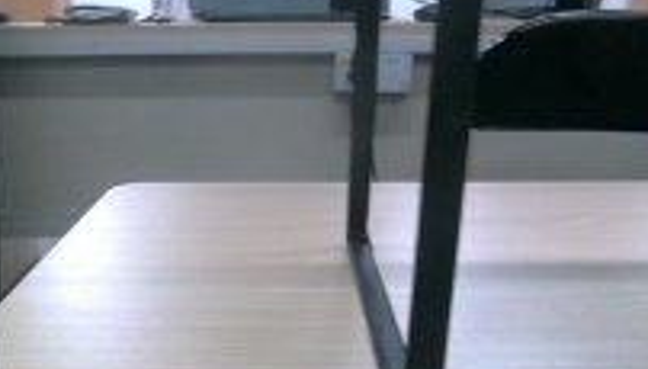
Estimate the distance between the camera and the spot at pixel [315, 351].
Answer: Close to 22.0 cm.
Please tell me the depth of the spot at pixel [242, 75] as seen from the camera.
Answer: 156.8 cm.
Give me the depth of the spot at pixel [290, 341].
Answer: Approximately 22.5 cm.
